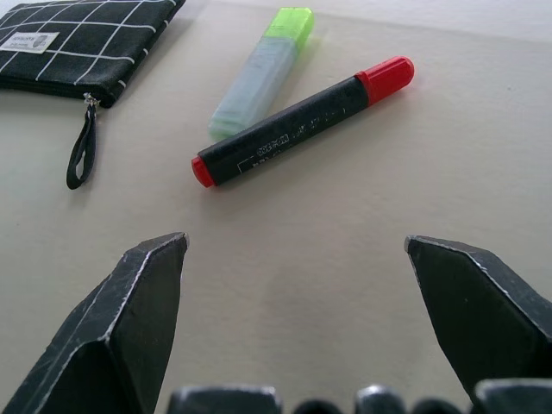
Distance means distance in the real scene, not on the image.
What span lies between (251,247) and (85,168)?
113mm

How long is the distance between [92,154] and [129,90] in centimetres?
6.2

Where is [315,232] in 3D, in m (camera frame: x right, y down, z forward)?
(0.018, 0.011, 0.146)

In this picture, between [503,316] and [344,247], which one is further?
[344,247]

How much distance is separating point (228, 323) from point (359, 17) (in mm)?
204

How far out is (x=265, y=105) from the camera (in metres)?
0.186

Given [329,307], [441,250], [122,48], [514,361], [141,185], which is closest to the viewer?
[514,361]

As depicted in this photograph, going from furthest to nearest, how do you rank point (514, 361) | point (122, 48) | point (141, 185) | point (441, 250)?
point (122, 48) → point (141, 185) → point (441, 250) → point (514, 361)

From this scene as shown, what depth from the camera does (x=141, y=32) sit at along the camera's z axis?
0.820ft

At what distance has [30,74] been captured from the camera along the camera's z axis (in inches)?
9.53

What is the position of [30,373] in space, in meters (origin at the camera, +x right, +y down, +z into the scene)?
(-0.038, 0.026, 0.053)

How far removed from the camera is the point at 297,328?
124 millimetres

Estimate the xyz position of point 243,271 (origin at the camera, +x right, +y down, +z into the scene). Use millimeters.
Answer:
(-12, 27, 142)

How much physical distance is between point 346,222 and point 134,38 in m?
0.212

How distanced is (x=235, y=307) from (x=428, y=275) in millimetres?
74

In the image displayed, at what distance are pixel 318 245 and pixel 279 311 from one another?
31 millimetres

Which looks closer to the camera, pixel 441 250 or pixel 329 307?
pixel 441 250

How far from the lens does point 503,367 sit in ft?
0.208

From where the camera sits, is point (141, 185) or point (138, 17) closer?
point (141, 185)

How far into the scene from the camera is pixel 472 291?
72 mm

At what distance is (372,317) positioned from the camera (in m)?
0.119

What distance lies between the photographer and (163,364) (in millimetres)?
73

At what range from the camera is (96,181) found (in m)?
0.189
